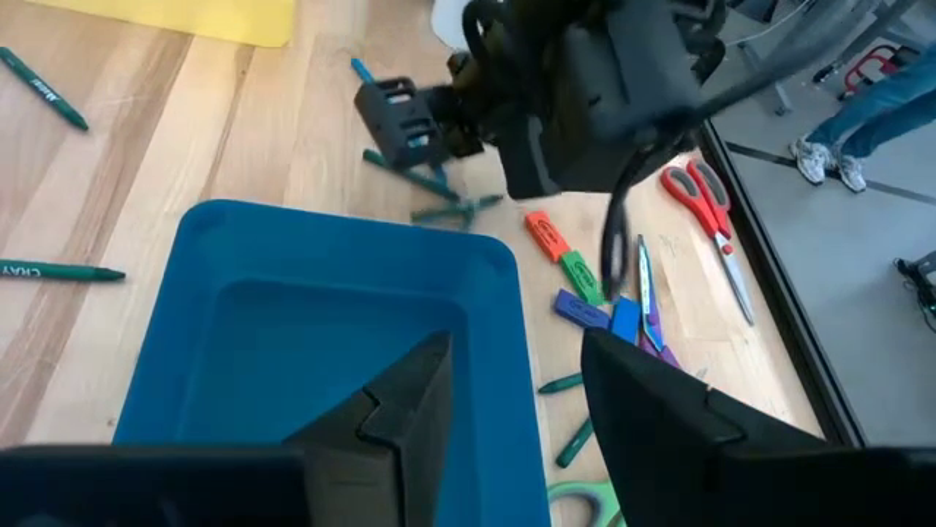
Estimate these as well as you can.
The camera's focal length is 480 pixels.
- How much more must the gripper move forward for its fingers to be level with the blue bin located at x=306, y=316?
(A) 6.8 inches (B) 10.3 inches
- A
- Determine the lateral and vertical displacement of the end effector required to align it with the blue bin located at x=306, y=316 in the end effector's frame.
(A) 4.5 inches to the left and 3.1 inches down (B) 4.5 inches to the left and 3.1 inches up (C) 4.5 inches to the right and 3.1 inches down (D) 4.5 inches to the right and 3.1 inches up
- A
